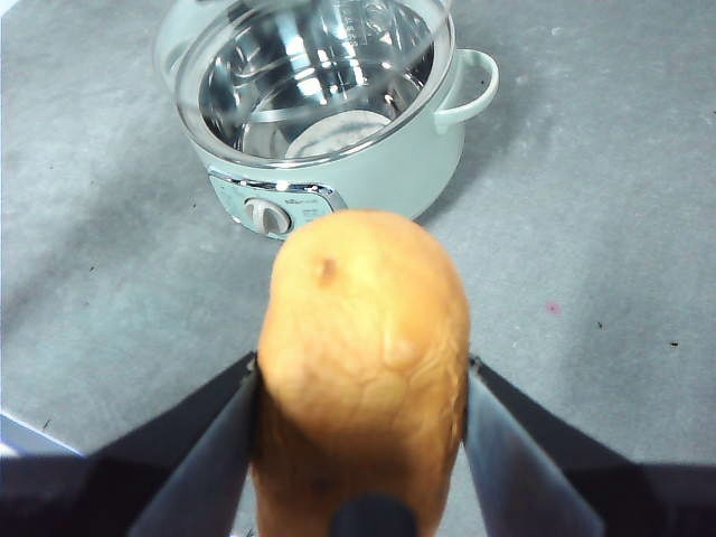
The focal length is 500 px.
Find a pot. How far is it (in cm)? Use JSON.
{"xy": [337, 158], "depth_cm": 35.7}
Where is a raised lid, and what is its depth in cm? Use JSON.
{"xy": [324, 45], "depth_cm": 48.1}
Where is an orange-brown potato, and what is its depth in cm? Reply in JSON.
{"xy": [360, 357], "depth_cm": 9.8}
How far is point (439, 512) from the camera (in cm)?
10.8
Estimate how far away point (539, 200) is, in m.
0.462
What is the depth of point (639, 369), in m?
0.376
